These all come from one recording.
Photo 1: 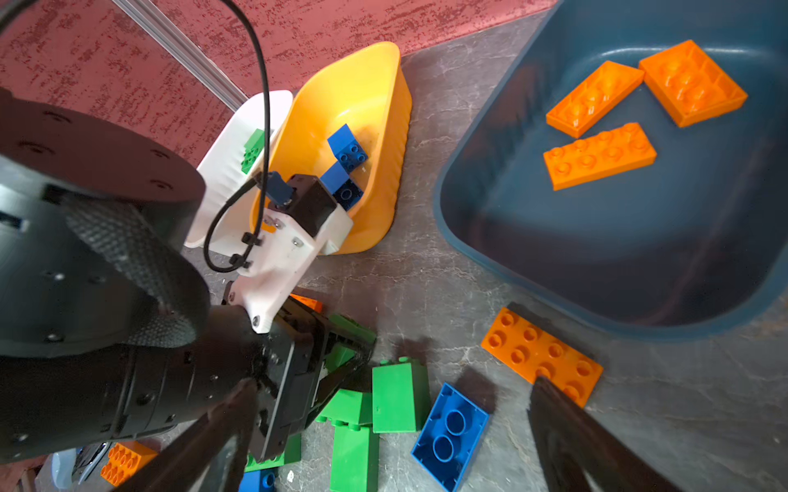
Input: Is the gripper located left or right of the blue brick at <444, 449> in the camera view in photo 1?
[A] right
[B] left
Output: B
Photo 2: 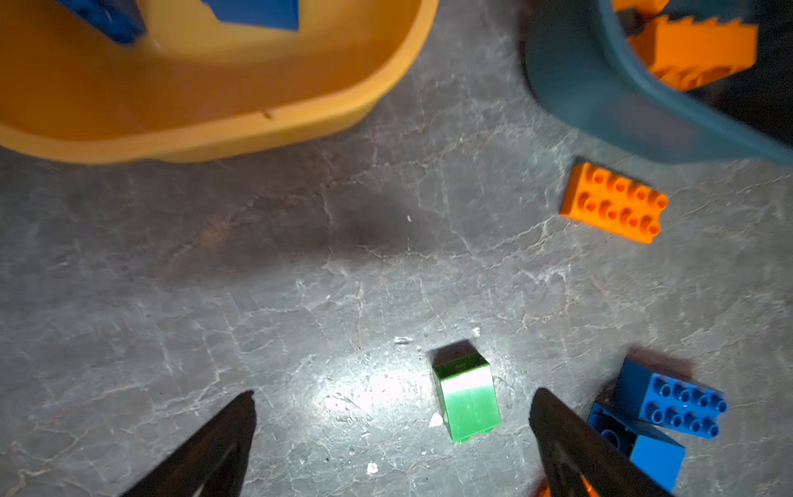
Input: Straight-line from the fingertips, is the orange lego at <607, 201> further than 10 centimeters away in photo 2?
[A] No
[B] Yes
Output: B
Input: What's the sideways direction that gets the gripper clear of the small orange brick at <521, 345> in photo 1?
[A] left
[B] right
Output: A
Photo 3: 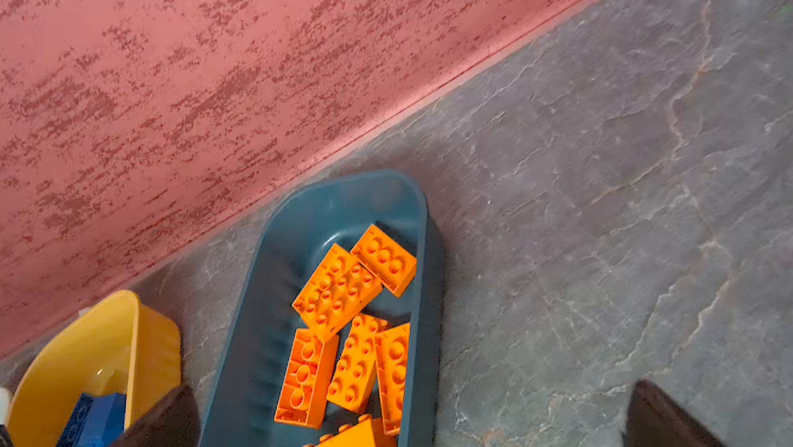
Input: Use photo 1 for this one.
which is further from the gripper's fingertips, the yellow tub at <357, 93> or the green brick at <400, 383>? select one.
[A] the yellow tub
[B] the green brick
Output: A
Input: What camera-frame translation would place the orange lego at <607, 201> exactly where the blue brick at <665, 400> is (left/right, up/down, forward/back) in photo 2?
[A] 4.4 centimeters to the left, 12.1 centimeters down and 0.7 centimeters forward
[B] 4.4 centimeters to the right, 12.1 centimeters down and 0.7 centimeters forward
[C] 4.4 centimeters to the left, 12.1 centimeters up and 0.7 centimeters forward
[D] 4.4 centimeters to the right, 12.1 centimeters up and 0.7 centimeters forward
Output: B
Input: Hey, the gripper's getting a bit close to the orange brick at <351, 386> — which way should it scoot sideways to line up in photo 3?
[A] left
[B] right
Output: A
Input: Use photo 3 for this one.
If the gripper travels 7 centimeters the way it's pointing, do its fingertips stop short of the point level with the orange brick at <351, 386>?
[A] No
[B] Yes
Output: B
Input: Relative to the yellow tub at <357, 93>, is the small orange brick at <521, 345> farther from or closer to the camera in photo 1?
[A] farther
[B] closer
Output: B
